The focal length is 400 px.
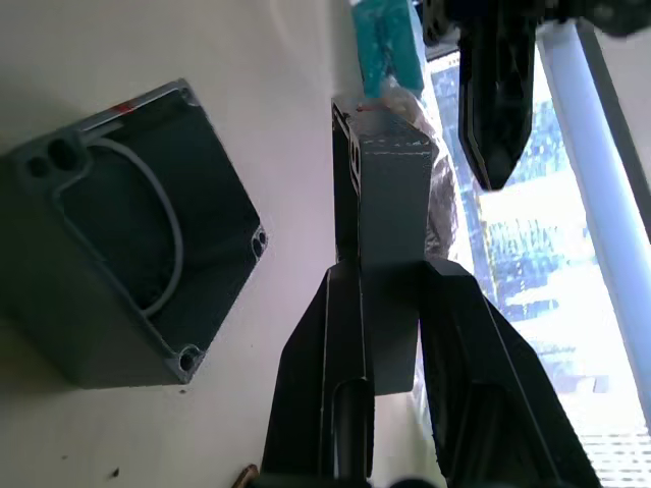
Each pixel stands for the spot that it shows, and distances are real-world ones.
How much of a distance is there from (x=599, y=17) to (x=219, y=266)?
18.9cm

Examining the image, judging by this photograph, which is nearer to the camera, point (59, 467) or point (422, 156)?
point (422, 156)

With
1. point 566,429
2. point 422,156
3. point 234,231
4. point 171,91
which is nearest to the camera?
point 566,429

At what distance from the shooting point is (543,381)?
0.205 ft

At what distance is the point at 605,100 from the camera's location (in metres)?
0.779

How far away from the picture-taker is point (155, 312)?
0.152 metres

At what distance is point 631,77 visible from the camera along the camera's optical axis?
762 mm

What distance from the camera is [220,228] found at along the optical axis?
0.170 m

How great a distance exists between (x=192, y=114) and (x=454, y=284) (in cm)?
11.8

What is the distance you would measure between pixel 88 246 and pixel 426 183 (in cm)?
8.1

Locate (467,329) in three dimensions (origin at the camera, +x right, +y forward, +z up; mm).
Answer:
(24, 68, -15)

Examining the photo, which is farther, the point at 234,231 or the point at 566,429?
the point at 234,231

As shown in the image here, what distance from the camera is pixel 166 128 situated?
0.502ft

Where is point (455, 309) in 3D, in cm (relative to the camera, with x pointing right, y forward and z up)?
(2.4, 7.3, -1.2)

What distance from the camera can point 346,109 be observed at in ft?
0.364

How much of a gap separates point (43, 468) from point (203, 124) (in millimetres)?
121

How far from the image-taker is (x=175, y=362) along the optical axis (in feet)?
0.361

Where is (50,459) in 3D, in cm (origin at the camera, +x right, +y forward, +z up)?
(-7.9, 11.3, -6.2)

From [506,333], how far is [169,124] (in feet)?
0.453

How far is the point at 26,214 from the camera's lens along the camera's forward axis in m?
0.092

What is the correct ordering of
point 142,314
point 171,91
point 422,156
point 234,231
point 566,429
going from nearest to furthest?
point 566,429 → point 422,156 → point 142,314 → point 171,91 → point 234,231

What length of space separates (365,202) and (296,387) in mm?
42

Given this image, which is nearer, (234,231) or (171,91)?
(171,91)
